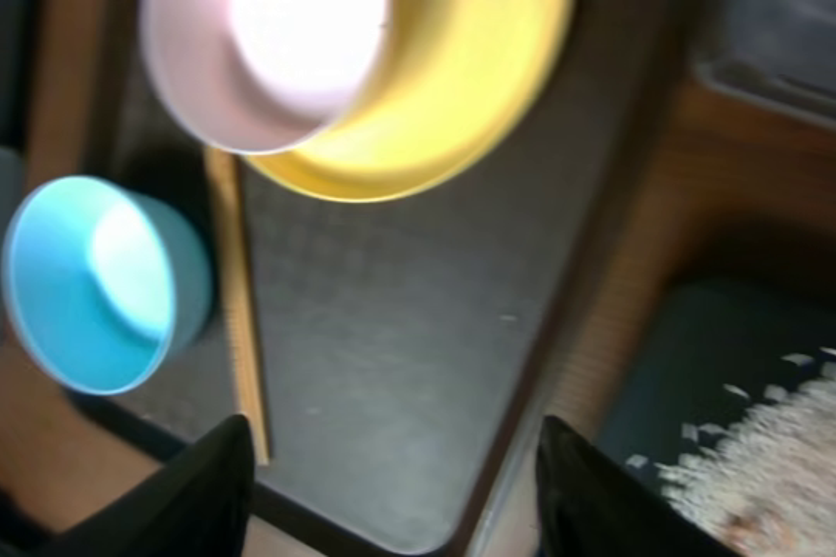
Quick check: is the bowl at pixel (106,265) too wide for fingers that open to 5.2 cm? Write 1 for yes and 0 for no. 1
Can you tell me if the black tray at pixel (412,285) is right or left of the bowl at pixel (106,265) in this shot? right
